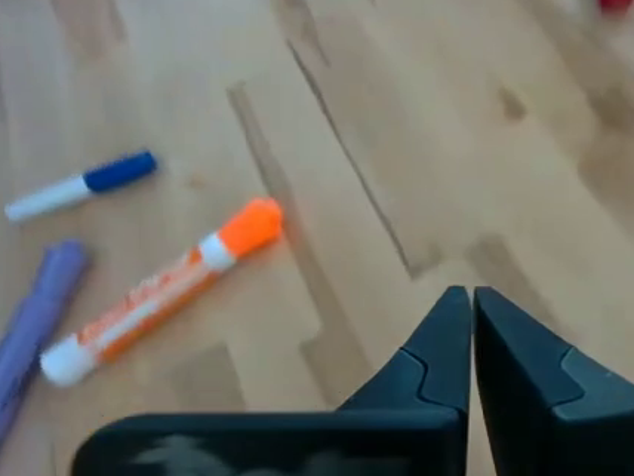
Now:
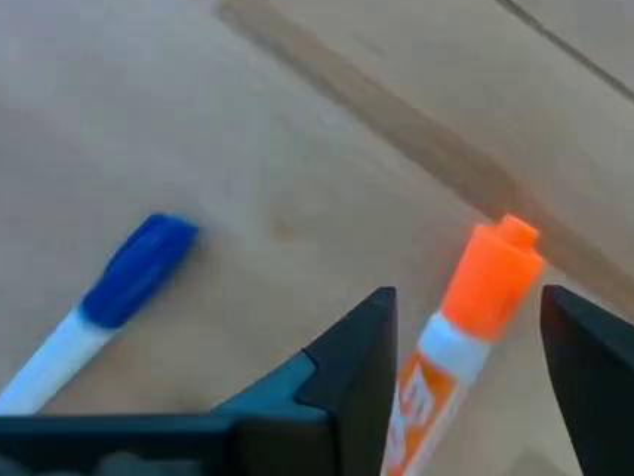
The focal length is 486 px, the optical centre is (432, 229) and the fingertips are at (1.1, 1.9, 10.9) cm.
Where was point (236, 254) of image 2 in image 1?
[167, 185]
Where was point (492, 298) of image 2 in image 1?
[248, 238]
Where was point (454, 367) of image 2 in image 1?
[207, 260]
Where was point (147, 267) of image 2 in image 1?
[128, 167]
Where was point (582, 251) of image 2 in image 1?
[305, 241]
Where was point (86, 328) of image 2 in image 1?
[81, 187]
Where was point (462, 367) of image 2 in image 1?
[211, 262]
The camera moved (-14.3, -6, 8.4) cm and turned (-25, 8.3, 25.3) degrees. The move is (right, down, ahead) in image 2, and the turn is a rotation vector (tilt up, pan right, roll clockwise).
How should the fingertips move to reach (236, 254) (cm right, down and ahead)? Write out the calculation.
In image 1: (167, 185)
Lens distortion: small
Without the rotation = (167, 185) rotated by (25, -8.3, -25.3) degrees = (-5, 108)
Parallax in x = -5 - 236 = -241 px
Pixels from centre = -5 - 432 = -437 px
Depth = (focal length * move right - pixels from centre * move ahead) / parallax = (486 * (-14.3) - (-437) * 8.4) / (-241) = (-6949.8 - (-3670.8)) / (-241) = -3279 / (-241) = 13.6 cm
Right of the camera = (x - centre x) * depth / focal length = (236 - 432) * 13.6 / 486 = -5.5 cm
Down from the camera = (y - centre y) * depth / focal length = (254 - 229) * 13.6 / 486 = 0.7 cm
Offset = (right, down, depth) - fingertips = (-5.5, 0.7, 13.6) - (1.1, 1.9, 10.9) = (-6.6, -1.2, 2.7) cm
Is that point where the fingertips would close? no
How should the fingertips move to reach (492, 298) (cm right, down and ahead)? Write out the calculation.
In image 1: (248, 238)
Lens distortion: small
Without the rotation = (248, 238) rotated by (25, -8.3, -25.3) degrees = (126, 123)
Parallax in x = 126 - 492 = -366 px
Pixels from centre = 126 - 432 = -306 px
Depth = (focal length * move right - pixels from centre * move ahead) / parallax = (486 * (-14.3) - (-306) * 8.4) / (-366) = (-6949.8 - (-2570.4)) / (-366) = -4379.4 / (-366) = 12.0 cm
Right of the camera = (x - centre x) * depth / focal length = (492 - 432) * 12.0 / 486 = 1.5 cm
Down from the camera = (y - centre y) * depth / focal length = (298 - 229) * 12.0 / 486 = 1.7 cm
Offset = (right, down, depth) - fingertips = (1.5, 1.7, 12.0) - (1.1, 1.9, 10.9) = (0.4, -0.2, 1.1) cm
Is that point where the fingertips would close? maybe
